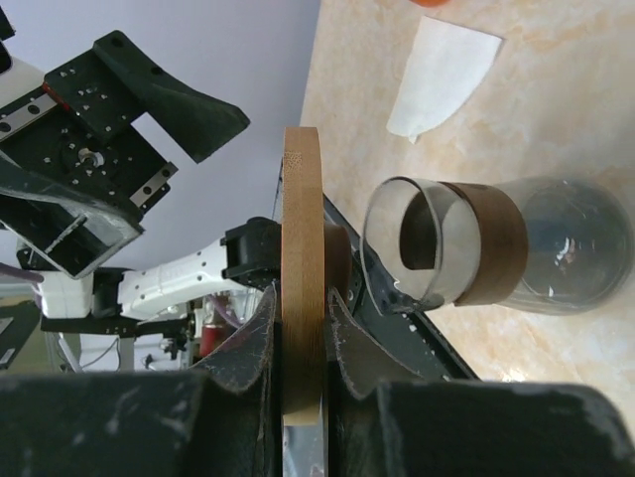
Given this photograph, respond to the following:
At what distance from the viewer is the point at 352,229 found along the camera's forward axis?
21.04 inches

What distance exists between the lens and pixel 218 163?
760 mm

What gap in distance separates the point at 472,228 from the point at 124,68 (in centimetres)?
23.7

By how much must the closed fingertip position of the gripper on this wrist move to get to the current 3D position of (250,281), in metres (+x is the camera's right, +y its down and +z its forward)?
(-0.082, 0.031, 0.348)

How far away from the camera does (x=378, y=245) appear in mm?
236

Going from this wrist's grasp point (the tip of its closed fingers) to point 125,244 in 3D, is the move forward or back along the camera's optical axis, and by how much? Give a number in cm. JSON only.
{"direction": "forward", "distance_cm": 4.9}

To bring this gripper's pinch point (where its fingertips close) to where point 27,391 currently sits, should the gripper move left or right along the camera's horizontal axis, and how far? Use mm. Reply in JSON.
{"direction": "left", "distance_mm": 21}

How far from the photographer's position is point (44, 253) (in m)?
0.220

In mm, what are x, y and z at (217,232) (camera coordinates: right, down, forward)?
(-215, -21, 840)

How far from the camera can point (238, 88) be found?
0.701m

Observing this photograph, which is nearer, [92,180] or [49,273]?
[92,180]

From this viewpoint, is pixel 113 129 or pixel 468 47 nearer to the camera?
pixel 113 129

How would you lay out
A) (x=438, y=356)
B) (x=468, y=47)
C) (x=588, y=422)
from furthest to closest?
(x=438, y=356), (x=468, y=47), (x=588, y=422)

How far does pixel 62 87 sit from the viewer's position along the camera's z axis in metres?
0.245

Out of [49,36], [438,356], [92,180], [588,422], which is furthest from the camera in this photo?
[49,36]

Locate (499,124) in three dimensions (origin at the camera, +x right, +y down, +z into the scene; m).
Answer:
(0.141, -0.090, 0.298)

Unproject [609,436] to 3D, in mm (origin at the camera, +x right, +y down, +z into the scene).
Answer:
(24, 16, 31)

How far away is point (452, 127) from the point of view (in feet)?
1.137

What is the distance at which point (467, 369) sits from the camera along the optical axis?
334 millimetres

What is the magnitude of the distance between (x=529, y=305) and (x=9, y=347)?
873mm

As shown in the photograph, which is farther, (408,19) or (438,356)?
(408,19)

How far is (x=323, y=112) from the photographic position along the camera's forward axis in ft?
2.012

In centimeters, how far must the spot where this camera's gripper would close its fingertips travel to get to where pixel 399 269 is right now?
10.0

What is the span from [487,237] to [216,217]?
704mm

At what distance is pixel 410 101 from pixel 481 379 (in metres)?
0.275

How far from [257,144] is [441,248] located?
2.130ft

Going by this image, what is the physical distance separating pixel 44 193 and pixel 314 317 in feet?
0.545
